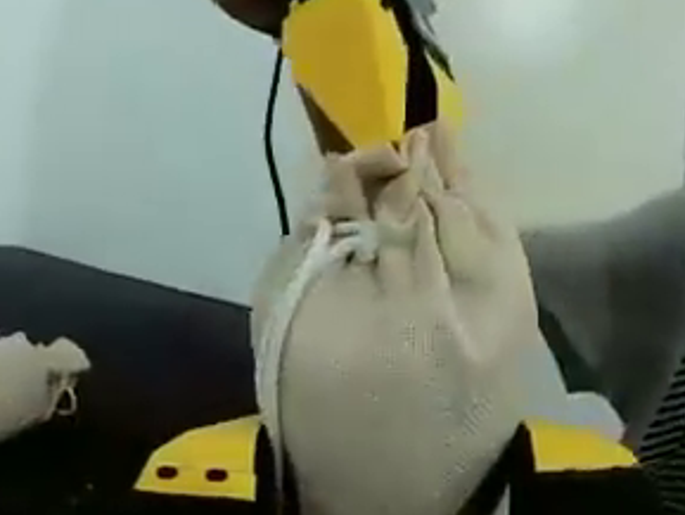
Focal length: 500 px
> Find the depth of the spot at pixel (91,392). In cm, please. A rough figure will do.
Around 35 cm.
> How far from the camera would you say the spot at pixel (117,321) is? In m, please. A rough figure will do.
It's roughly 0.53 m from the lens.
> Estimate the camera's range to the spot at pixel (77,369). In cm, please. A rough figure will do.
The camera is 30 cm from the spot at pixel (77,369).
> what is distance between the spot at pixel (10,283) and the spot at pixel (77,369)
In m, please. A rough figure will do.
Roughly 0.36 m.
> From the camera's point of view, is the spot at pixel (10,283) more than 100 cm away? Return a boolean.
false
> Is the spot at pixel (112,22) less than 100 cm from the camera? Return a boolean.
true
